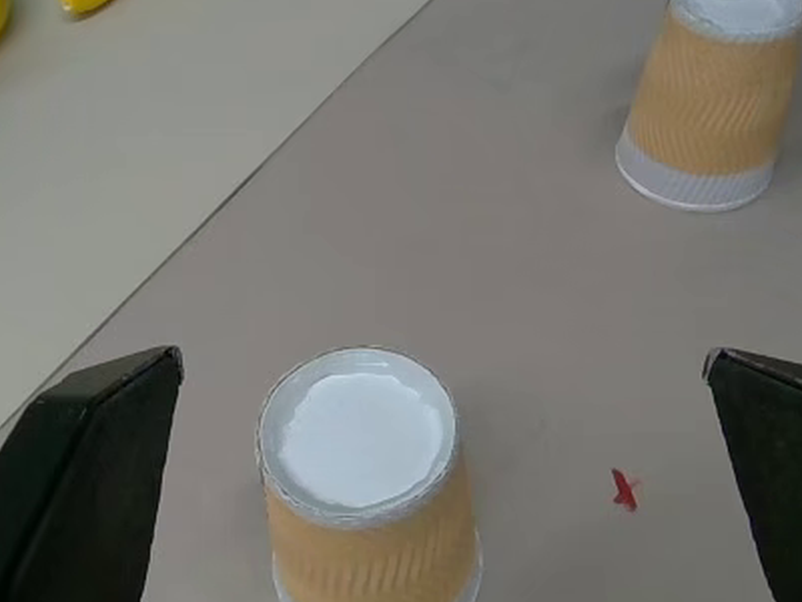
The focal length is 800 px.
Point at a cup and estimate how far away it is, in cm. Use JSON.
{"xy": [698, 147], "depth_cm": 33.7}
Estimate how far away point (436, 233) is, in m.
0.36
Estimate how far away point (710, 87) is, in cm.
31.7
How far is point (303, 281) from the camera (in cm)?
34.8
